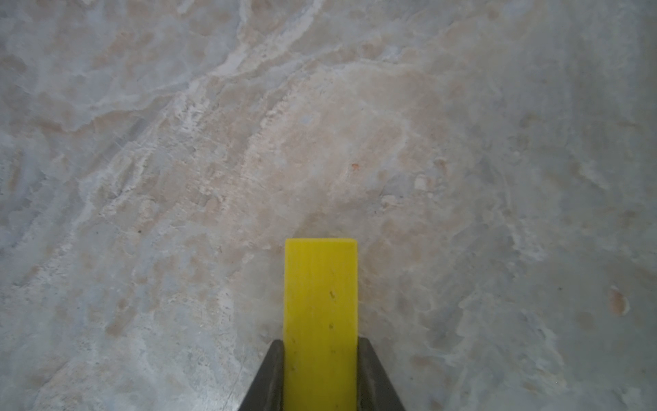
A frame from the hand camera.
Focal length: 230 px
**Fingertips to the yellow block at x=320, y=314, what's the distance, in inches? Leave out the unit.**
0.8

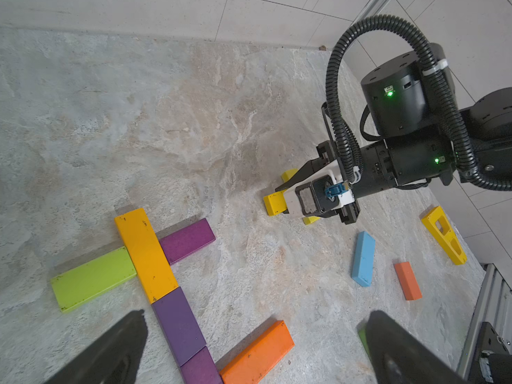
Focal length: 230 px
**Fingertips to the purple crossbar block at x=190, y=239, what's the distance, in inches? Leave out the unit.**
7.2

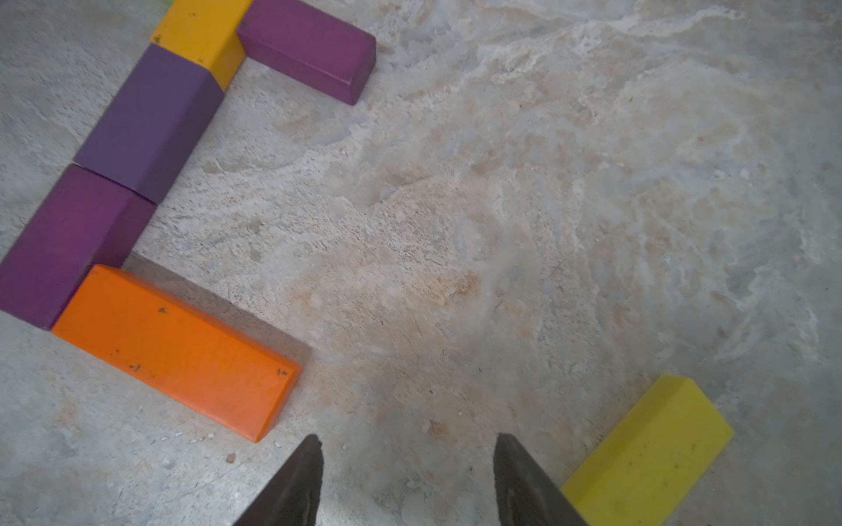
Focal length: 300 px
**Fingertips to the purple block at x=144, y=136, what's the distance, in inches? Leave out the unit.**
6.5

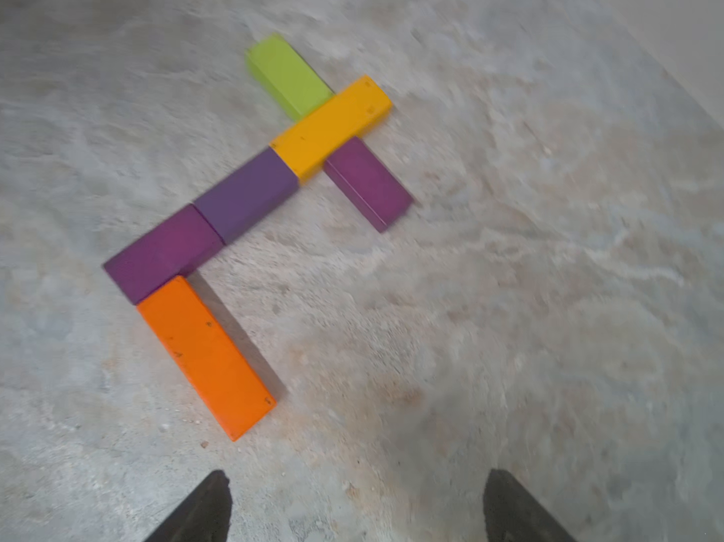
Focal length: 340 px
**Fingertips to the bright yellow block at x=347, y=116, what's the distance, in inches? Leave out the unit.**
9.0

